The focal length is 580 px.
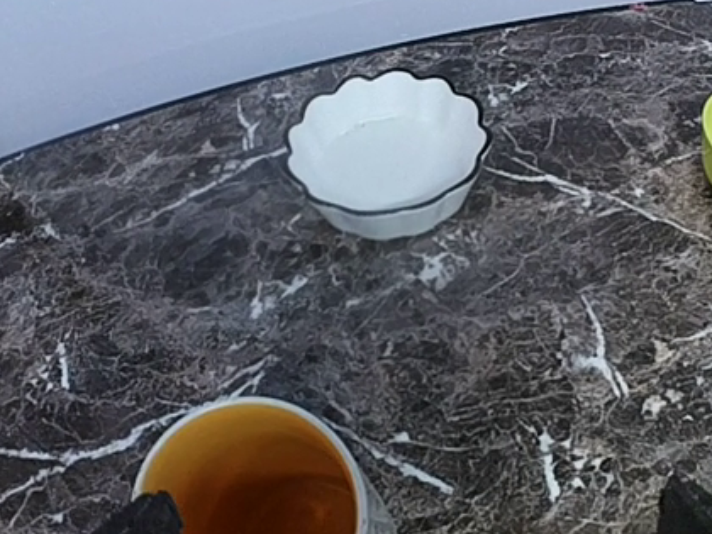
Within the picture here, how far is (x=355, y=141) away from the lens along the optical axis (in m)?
0.435

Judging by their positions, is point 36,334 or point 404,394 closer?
point 404,394

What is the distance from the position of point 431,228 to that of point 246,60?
0.269 metres

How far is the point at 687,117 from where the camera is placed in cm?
41.1

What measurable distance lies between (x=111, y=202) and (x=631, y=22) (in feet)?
1.679

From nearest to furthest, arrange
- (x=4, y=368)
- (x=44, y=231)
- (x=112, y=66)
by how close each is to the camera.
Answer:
1. (x=4, y=368)
2. (x=44, y=231)
3. (x=112, y=66)

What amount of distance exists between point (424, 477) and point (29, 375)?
11.17 inches

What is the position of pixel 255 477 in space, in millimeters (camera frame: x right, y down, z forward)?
(-49, 100, 263)

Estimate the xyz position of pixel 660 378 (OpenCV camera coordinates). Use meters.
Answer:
(0.176, 0.068, 0.304)

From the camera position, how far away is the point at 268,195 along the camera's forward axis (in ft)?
1.414

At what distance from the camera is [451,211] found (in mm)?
378

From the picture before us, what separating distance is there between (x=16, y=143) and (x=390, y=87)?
1.338 ft

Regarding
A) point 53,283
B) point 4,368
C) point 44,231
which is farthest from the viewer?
point 44,231

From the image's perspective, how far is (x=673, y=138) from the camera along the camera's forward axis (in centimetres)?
40.2

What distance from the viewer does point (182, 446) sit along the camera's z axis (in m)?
0.213

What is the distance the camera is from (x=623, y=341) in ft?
1.054

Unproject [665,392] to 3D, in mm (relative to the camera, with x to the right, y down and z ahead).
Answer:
(176, 76, 298)

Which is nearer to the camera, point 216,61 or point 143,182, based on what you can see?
point 143,182

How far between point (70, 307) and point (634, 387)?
38.8 centimetres

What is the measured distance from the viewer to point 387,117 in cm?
43.9

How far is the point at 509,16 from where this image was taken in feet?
1.733

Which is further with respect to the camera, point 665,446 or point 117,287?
point 117,287

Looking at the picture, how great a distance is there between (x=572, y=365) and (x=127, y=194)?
363mm
